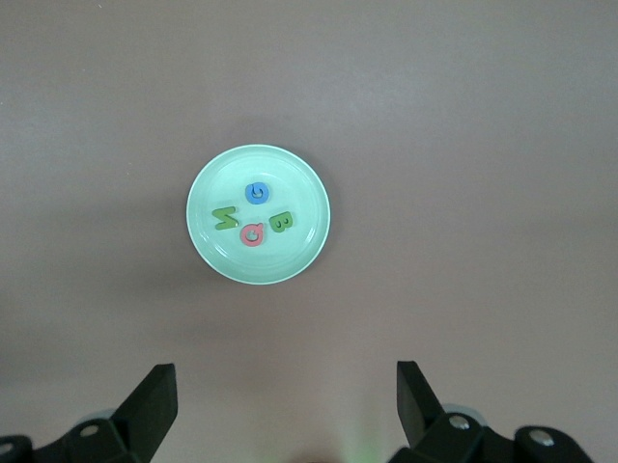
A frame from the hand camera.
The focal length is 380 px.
Q1. Distance of the light green plate at x=258, y=209 from the lens? Answer in a sentence.
A1. The light green plate at x=258, y=209 sits about 21.3 in away.

Q2. Does the light green plate at x=258, y=209 surpass 3.6 in in width? Answer yes or no.
A2. yes

